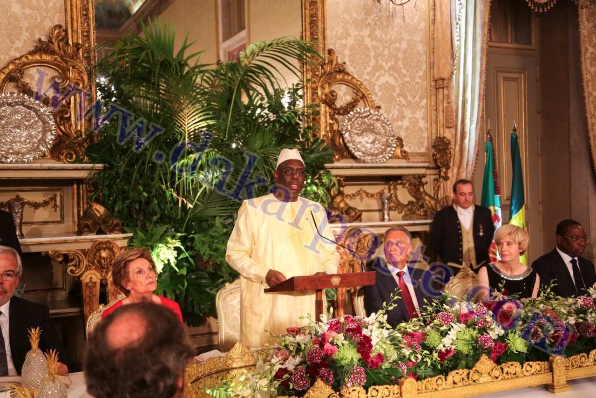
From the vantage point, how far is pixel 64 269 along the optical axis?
220 inches

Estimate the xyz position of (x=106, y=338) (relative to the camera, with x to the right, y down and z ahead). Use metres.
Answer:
(-0.32, 0.24, 1.10)

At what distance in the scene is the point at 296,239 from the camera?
346cm

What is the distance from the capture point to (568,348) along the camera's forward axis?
2658mm

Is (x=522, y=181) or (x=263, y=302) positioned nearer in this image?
(x=263, y=302)

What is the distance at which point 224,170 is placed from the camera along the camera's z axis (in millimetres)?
5105

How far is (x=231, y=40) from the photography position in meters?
6.16

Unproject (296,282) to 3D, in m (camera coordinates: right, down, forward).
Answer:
(-0.01, 0.33, 2.57)

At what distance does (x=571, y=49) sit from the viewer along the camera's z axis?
7672 millimetres

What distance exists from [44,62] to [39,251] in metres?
1.59

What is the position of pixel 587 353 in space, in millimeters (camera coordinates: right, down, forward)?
(1196, 636, 2684)

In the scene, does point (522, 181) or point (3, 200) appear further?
point (522, 181)

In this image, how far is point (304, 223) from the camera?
3498 mm

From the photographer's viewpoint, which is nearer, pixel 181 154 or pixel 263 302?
pixel 263 302

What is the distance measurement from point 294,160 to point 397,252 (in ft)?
2.99

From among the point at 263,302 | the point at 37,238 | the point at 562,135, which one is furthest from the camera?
the point at 562,135

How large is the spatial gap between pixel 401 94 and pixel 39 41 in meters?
3.58

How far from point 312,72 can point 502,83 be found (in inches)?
107

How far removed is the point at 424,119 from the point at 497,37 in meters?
1.75

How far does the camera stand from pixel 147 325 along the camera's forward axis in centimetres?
111

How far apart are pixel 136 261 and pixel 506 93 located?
6031mm

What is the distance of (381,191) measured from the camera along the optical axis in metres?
6.78

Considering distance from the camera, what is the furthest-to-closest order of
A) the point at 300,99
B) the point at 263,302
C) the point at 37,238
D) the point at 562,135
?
the point at 562,135 → the point at 300,99 → the point at 37,238 → the point at 263,302
